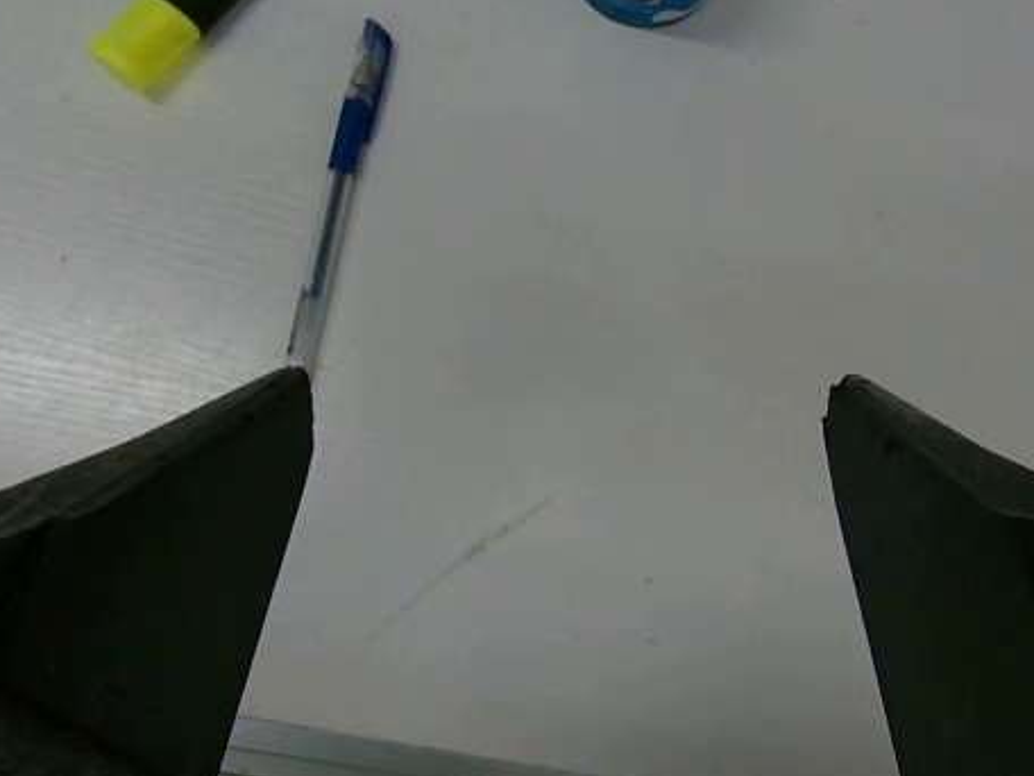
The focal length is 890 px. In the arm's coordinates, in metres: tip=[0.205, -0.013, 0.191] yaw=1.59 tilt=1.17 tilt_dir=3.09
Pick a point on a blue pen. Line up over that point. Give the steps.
Blue pen: pixel (377, 46)
Spot straight below the gripper: (510, 473)
Gap right in the image ≈ -0.058 m
Gap up in the image ≈ 0.163 m
Image right, in the arm's axes = (cos(yaw), sin(yaw)) = (cos(1.59), sin(1.59)) = (-0.019, 1.000)
Image up, in the arm's axes = (-sin(yaw), cos(yaw)) = (-1.000, -0.019)
Move = gap right * image right + gap up * image up = -0.058 * (-0.019, 1.000) + 0.163 * (-1.000, -0.019) = (-0.162, -0.061) m
Target = tip + move = (0.205, -0.013) + (-0.162, -0.061) = (0.043, -0.074) m
Distance to move = sqrt((-0.162)^2 + (-0.061)^2) = 0.173 m
Lined up to begin with (within 0.02 m)? 0.173 >= 0.02, so no
